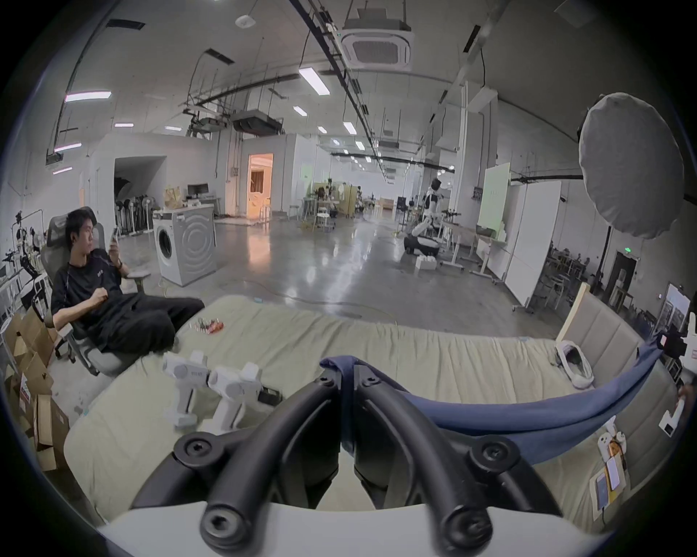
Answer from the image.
How far away does pixel <520, 214> sit from the point where this was shot, in m? -> That's 2.47 metres.
How far from the camera would you say pixel <413, 156> is, in m? -> Roughly 5.95 metres.
From the camera, how far is pixel <421, 257>, in m? -> It's 3.23 metres away.
What is the distance between the camera and pixel <203, 194>, in m? -> It's 5.25 metres away.
farther from camera: pixel <284, 104> or pixel <255, 379>? -> Pixel <284, 104>, I'd say.
Pixel <178, 304> and pixel <203, 194>: distance, in m? -> Looks like 6.61 metres.
